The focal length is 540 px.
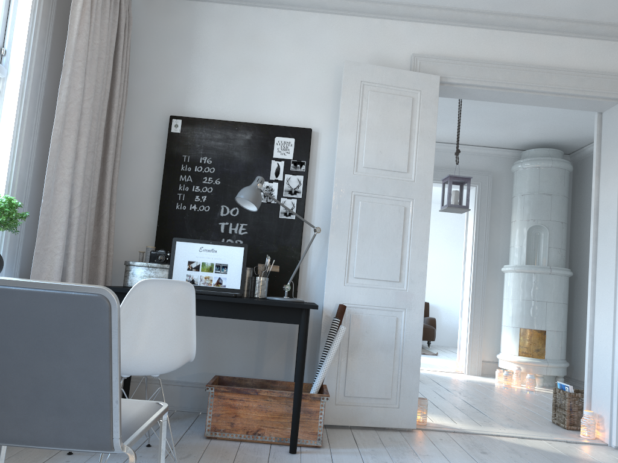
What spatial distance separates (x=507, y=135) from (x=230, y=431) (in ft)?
15.9

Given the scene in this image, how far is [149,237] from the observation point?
354cm

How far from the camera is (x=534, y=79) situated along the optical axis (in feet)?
12.0

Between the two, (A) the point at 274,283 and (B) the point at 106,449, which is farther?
(A) the point at 274,283

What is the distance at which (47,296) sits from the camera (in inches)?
44.2

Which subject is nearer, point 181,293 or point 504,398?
point 181,293

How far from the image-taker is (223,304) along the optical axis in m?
2.79

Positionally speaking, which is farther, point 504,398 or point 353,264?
point 504,398

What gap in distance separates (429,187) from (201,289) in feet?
5.28

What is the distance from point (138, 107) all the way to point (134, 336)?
6.47ft

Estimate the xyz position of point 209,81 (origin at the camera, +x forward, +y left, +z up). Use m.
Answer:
(3.64, 0.68, 1.09)

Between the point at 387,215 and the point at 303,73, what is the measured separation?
1.14 metres

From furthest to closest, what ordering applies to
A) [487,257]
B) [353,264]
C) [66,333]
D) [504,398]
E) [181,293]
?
[487,257] → [504,398] → [353,264] → [181,293] → [66,333]

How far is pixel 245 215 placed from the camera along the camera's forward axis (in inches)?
138

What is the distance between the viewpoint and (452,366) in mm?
6598

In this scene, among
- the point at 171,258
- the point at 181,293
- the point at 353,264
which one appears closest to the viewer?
the point at 181,293

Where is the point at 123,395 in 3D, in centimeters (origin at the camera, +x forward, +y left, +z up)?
(323, 112, -93)

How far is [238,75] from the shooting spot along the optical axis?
3.65 meters

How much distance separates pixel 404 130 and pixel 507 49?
976mm

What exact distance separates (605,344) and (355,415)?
1784 millimetres

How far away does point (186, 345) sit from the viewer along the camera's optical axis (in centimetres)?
235

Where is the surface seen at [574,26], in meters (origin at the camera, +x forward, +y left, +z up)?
(3.65, -1.81, 1.47)

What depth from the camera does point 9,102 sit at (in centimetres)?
269
